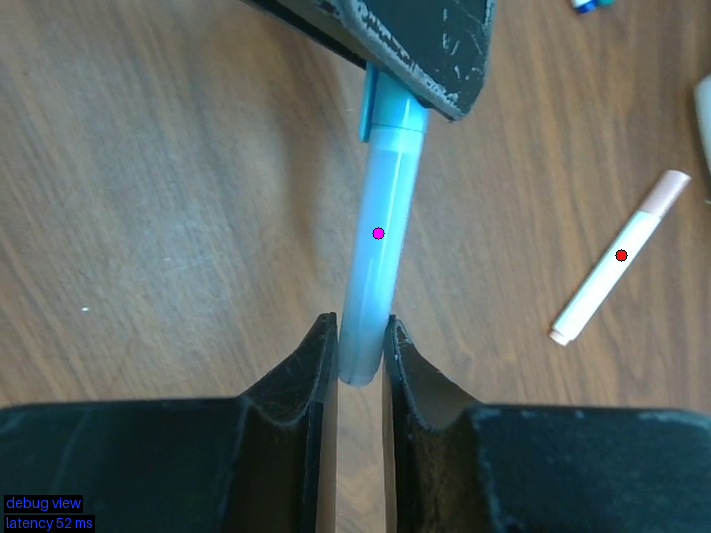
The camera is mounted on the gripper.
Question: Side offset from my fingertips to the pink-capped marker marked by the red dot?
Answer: Right 0.154 m

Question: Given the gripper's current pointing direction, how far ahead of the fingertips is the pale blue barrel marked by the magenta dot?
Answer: ~0.007 m

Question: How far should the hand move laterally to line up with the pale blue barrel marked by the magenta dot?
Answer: Right 0.005 m

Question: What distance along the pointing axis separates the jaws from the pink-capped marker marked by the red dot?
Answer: ~0.091 m

